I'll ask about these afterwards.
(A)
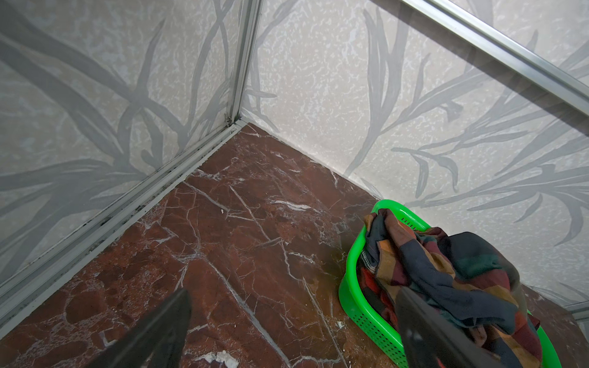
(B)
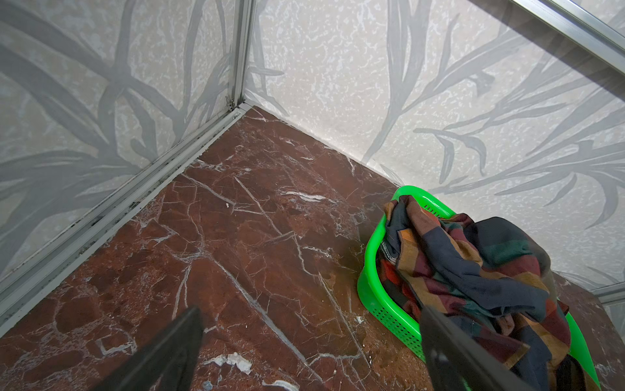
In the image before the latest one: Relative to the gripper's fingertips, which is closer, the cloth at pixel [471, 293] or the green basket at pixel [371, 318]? The green basket
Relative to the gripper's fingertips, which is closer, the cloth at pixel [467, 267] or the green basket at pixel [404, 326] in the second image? The green basket
